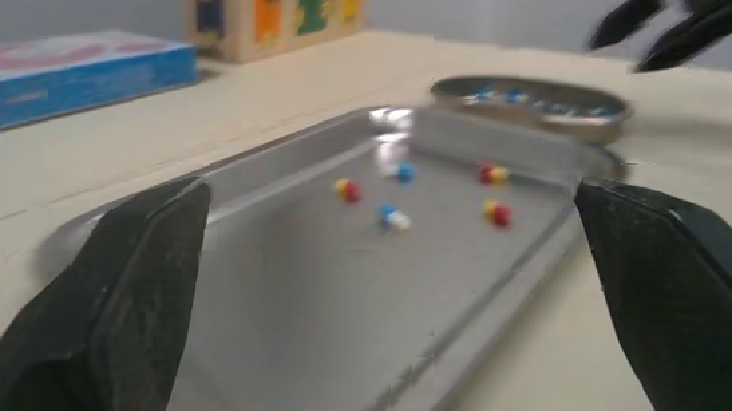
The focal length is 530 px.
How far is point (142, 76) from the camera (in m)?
0.54
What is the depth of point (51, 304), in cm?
6.0
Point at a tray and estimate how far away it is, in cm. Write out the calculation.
Pixel: (506, 95)
Edges: (440, 80), (624, 122)
Size in pixels = sqrt((624 - 440)^2 + (122 - 80)^2) = 189 px
Real size ≈ 16.9 cm
Depth = focal length * real size / size in pixels = 530 * 16.9 / 189 = 47.4 cm
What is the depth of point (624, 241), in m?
0.09
